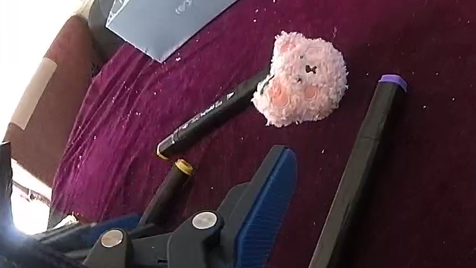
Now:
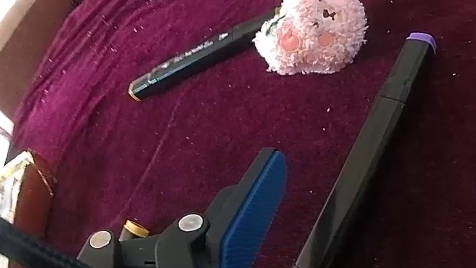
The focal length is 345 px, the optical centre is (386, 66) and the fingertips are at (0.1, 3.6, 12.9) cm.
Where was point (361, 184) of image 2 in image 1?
[350, 210]
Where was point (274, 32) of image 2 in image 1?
[266, 92]
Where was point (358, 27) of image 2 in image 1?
[338, 76]
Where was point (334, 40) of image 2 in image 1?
[318, 91]
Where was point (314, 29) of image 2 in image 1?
[298, 85]
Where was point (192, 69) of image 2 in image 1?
[209, 126]
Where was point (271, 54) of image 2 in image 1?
[267, 111]
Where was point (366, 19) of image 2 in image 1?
[345, 67]
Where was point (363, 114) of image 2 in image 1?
[347, 154]
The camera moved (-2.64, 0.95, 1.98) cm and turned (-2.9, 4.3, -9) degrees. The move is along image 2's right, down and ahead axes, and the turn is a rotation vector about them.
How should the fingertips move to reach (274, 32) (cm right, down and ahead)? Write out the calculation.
Same point in image 1: (266, 92)
Lens distortion: small
Without the rotation = (266, 92) rotated by (2.9, -4.3, 9) degrees = (235, 53)
Parallax in x = 235 − 274 = -39 px
Pixels from centre = 235 − 386 = -151 px
Depth = (focal length × move right − pixels from centre × move ahead) / parallax = (345 × (-2.64) − (-151) × 1.98) / (-39) = (-910.8 − (-298.98)) / (-39) = -611.82 / (-39) = 15.7 cm
Right of the camera ≈ -5.3 cm
Down from the camera ≈ -1.6 cm
From the fingertips = (right, down, depth) − fingertips = (-5.3, -1.6, 15.7) − (0.1, 3.6, 12.9) = (-5.4, -5.2, 2.8) cm
Between the fingers? no
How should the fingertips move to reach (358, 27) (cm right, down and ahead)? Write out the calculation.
Same point in image 1: (338, 76)
Lens distortion: small
Without the rotation = (338, 76) rotated by (2.9, -4.3, 9) degrees = (312, 49)
Parallax in x = 312 − 358 = -46 px
Pixels from centre = 312 − 386 = -74 px
Depth = (focal length × move right − pixels from centre × move ahead) / parallax = (345 × (-2.64) − (-74) × 1.98) / (-46) = (-910.8 − (-146.52)) / (-46) = -764.28 / (-46) = 16.6 cm
Right of the camera = (x − centre x) × depth / focal length = (358 − 386) × 16.6 / 345 = -1.3 cm
Down from the camera = (y − centre y) × depth / focal length = (27 − 66) × 16.6 / 345 = -1.9 cm
From the fingertips = (right, down, depth) − fingertips = (-1.3, -1.9, 16.6) − (0.1, 3.6, 12.9) = (-1.4, -5.5, 3.7) cm
Between the fingers? no
